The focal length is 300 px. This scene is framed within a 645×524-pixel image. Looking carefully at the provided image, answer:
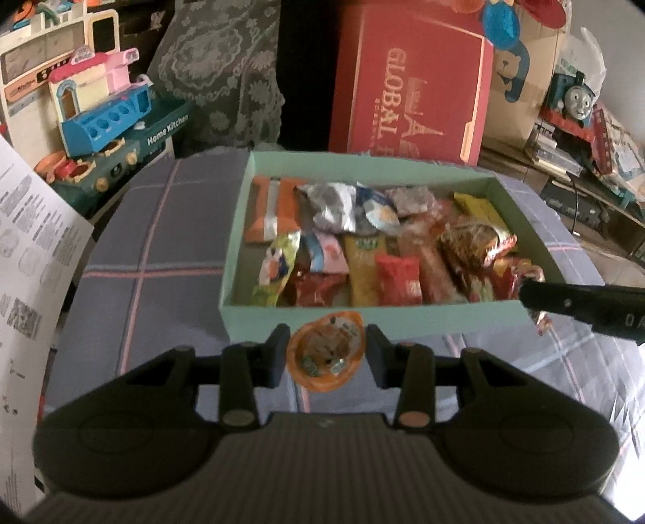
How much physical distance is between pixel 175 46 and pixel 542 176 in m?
1.238

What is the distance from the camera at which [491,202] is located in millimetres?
430

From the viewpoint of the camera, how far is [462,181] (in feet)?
1.400

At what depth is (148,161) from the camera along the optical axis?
68.4 centimetres

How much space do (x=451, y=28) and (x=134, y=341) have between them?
2.456 feet

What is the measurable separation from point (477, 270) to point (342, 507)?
1.114 feet

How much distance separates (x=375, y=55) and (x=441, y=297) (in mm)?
495

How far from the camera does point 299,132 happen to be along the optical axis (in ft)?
2.704

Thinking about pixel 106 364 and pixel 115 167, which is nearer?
pixel 106 364

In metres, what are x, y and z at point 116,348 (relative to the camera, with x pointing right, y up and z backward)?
(-0.200, -0.087, -0.227)

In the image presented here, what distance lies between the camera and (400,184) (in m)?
0.425

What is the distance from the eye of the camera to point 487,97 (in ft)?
1.782

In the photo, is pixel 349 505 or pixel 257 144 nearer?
pixel 349 505

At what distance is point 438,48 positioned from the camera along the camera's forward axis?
477mm

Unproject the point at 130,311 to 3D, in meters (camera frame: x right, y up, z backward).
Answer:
(-0.200, -0.054, -0.257)

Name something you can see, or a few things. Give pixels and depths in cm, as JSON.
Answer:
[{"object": "round orange snack cup", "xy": [325, 355], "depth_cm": 14.3}, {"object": "checked cloth", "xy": [161, 242], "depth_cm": 32.3}]

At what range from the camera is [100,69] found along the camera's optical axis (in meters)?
0.489
